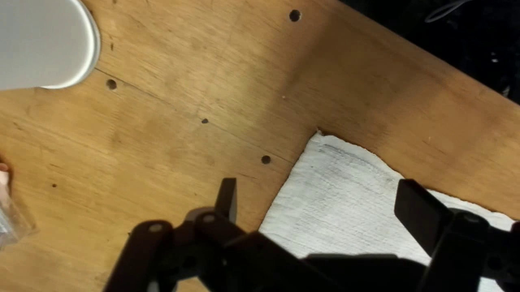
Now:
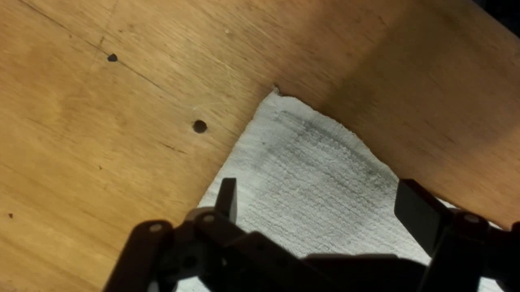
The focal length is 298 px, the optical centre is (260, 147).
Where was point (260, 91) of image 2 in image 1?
[308, 133]
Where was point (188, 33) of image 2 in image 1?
[257, 100]
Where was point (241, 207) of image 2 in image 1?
[298, 211]
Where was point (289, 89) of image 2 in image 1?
[328, 129]
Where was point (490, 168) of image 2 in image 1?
[471, 167]
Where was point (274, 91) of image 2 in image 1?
[317, 133]
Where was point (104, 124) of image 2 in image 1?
[198, 165]
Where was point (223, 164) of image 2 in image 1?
[284, 184]
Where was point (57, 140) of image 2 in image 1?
[165, 178]
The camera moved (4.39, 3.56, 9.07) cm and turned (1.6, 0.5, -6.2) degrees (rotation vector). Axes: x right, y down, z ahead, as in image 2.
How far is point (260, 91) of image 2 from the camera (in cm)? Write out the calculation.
Same point in image 1: (308, 133)
Lens distortion: small
Corrected for the turn = (308, 133) rotated by (-1.6, -0.5, 6.2) degrees = (306, 146)
Parallax in y = 146 - 91 = 55 px
Pixels from centre = 146 - 147 = -1 px
Depth = (focal length * move down - pixels from centre * move ahead) / parallax = (298 * 3.56 - (-1) * 9.07) / 55 = (1060.88 - (-9.07)) / 55 = 1069.95 / 55 = 19.5 cm
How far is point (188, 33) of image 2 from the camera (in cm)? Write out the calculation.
Same point in image 1: (257, 100)
Lens distortion: small
Corrected for the turn = (257, 100) rotated by (-1.6, -0.5, 6.2) degrees = (259, 108)
Parallax in y = 108 - 33 = 75 px
Pixels from centre = 108 - 147 = -39 px
Depth = (focal length * move down - pixels from centre * move ahead) / parallax = (298 * 3.56 - (-39) * 9.07) / 75 = (1060.88 - (-353.73)) / 75 = 1414.61 / 75 = 18.9 cm
